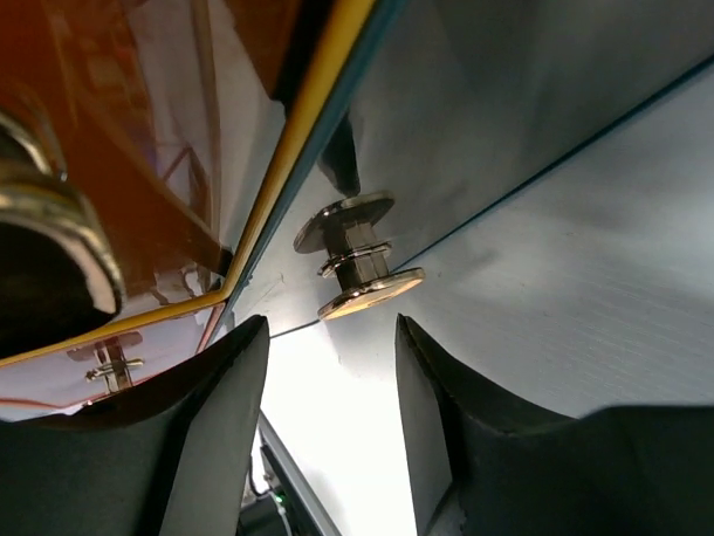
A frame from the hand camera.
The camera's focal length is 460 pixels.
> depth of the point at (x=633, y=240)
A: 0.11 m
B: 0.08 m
A
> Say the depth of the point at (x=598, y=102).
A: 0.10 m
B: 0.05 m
A
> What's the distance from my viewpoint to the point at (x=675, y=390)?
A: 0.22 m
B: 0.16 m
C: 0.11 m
C
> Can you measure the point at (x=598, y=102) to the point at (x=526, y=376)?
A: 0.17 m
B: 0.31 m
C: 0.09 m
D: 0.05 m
C
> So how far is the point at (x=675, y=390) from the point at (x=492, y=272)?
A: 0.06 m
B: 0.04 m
A
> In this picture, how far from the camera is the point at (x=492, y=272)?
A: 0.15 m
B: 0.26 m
A
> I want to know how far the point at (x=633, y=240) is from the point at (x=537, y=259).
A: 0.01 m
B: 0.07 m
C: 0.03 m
C
